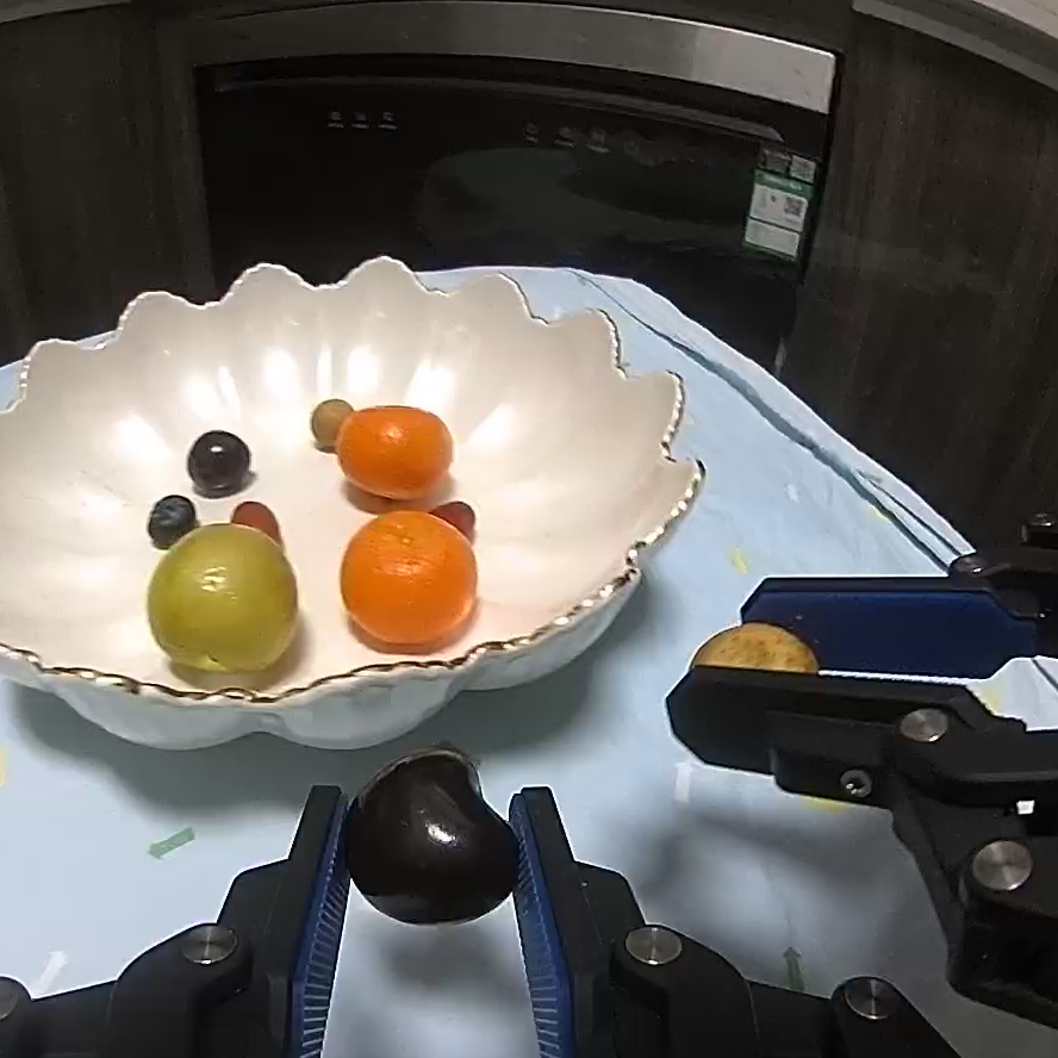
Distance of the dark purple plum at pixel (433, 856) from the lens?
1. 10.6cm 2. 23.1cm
1
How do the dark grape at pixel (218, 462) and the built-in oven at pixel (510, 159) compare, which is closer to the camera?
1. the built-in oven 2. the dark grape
2
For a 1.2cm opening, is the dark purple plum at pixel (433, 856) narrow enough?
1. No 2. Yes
1
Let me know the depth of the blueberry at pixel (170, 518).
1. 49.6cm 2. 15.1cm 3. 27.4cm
3
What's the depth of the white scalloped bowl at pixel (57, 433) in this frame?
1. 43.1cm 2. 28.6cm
2
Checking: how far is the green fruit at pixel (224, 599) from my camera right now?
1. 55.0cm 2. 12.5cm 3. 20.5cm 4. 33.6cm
3
